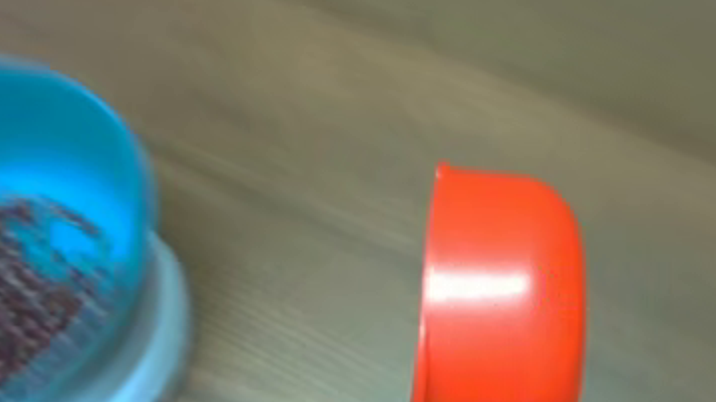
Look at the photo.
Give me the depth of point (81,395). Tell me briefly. 27.3 cm.
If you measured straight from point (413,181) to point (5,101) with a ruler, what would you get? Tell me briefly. Just about 20.9 cm.
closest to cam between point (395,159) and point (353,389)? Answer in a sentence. Point (353,389) is closest.
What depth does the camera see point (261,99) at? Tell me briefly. Somewhere near 42.9 cm.
